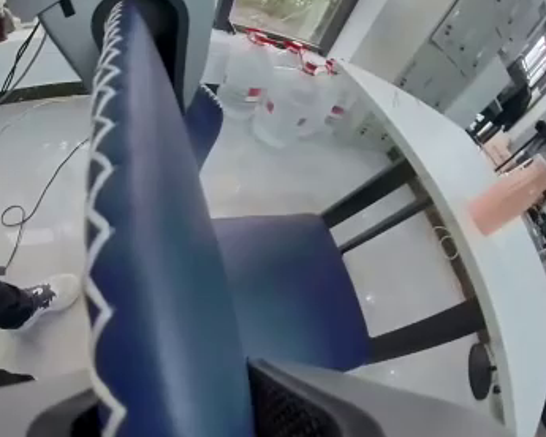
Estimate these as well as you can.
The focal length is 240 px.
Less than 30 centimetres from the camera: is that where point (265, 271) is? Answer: No
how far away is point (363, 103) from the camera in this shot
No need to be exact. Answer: Looks like 167 centimetres.
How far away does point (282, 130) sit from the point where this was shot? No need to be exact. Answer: It's roughly 140 centimetres from the lens.
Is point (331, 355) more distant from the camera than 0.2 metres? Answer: Yes
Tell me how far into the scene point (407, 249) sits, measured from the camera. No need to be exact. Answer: I'd estimate 158 centimetres.
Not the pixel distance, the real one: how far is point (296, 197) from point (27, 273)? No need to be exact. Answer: Just about 130 centimetres.
